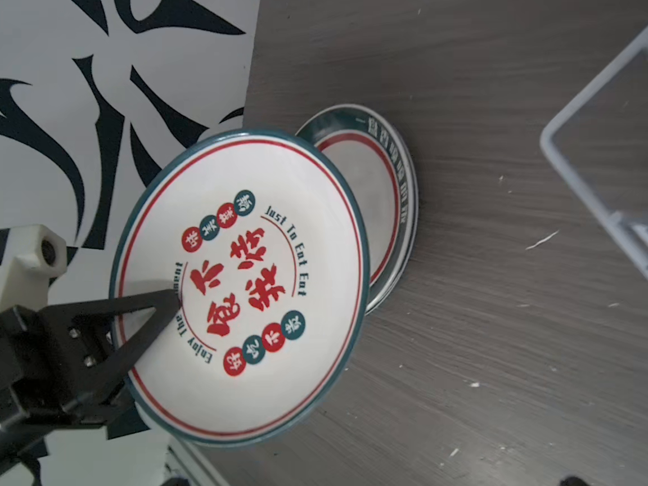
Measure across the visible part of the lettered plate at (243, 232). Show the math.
Real size: about 19.6 cm
Edges: (211, 138), (274, 433)
Size in the image = sqrt((274 - 211)^2 + (433 - 138)^2) = 302 px
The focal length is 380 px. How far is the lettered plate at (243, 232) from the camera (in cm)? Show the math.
Distance from the camera = focal length * real size / size in the image = 380 * 19.6 / 302 = 24.7 cm
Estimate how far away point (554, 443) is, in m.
0.27
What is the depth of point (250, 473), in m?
0.50
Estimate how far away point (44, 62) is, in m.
0.42
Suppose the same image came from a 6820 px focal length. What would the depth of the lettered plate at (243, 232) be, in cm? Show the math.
Distance from the camera = focal length * real size / size in the image = 6820 * 19.6 / 302 = 442.6 cm
